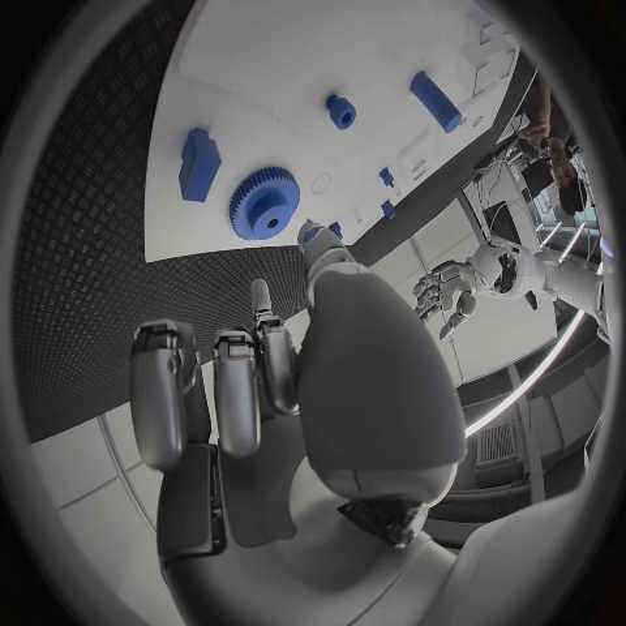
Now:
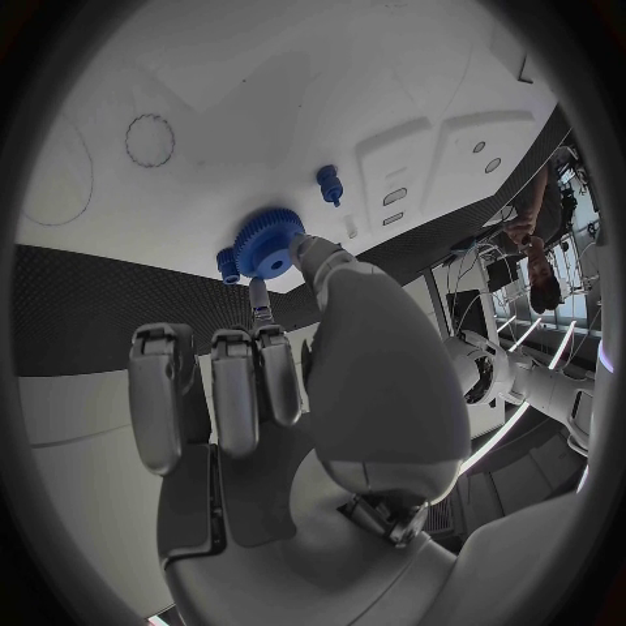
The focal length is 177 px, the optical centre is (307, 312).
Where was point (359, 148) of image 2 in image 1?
[399, 154]
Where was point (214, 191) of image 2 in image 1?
[337, 195]
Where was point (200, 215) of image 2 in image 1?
[327, 208]
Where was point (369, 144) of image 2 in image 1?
[403, 150]
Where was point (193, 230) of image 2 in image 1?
[321, 216]
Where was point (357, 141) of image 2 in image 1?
[398, 152]
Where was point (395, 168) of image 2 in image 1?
[417, 153]
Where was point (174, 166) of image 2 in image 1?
[326, 189]
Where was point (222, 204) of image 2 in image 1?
[338, 199]
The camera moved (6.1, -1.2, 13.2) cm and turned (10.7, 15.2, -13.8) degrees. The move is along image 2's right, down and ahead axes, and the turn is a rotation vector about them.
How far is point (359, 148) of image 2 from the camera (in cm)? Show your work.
Match in image 1: (399, 154)
Lens distortion: too large to triangulate
Depth by eye ≈ 9.4 cm
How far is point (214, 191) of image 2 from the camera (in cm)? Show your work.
Match in image 1: (337, 195)
Lens distortion: too large to triangulate
Depth by eye ≈ 9.0 cm
